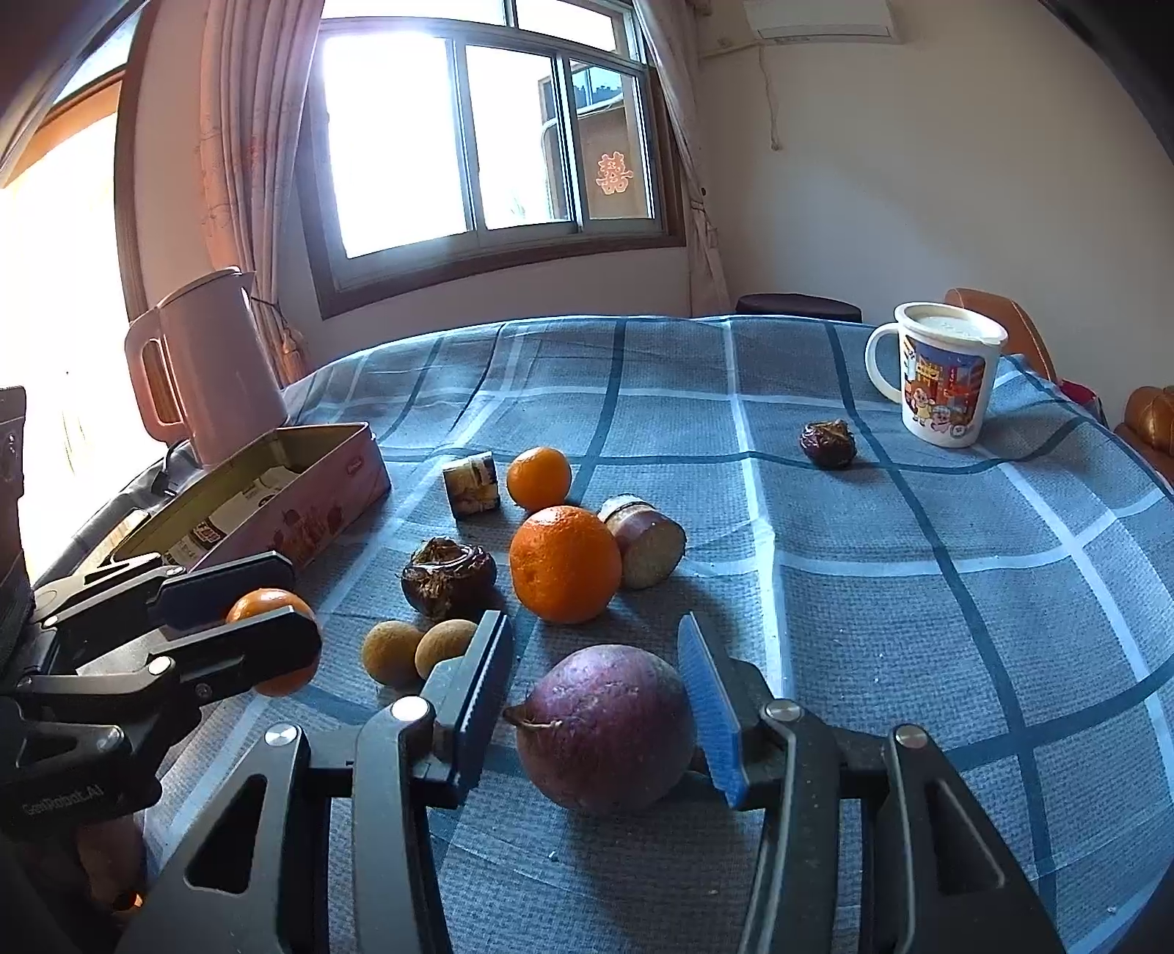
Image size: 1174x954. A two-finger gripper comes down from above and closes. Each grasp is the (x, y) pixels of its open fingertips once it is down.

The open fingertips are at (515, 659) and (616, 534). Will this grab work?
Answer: No

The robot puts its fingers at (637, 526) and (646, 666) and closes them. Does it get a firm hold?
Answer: No

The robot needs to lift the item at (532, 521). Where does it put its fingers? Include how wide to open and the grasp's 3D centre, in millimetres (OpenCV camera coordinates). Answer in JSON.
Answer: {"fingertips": [[486, 576], [659, 599]], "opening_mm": 75, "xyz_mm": [-10, 34, 181]}

